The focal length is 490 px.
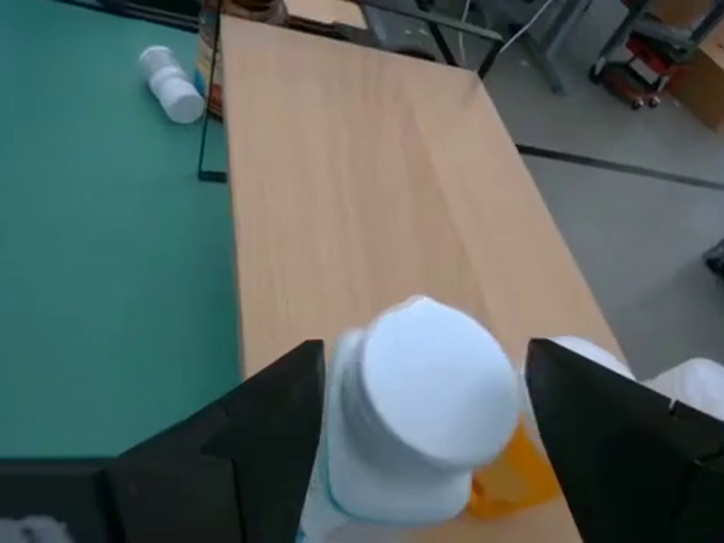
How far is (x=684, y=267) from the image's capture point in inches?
86.69

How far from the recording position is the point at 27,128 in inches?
15.24

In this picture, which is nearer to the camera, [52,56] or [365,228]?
[365,228]

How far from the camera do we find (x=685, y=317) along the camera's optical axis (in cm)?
198.4

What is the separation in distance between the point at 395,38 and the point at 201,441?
8.877 ft

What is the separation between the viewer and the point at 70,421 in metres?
0.28

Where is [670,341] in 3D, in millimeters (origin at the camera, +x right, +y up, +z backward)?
(1207, -274, -1863)

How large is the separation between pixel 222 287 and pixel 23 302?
123mm

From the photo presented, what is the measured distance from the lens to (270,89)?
28.2cm

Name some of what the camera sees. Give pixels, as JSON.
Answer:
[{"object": "white-capped bottle", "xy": [420, 383]}]

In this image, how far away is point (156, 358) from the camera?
12.58 inches

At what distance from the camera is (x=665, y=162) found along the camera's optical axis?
2790 mm

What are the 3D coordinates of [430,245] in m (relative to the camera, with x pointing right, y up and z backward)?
(0.035, 0.014, -0.251)

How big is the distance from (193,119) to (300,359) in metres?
0.41

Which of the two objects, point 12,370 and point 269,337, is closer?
point 269,337

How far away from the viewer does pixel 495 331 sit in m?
0.23

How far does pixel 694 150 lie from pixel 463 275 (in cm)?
355.8

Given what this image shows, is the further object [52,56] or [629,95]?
[629,95]
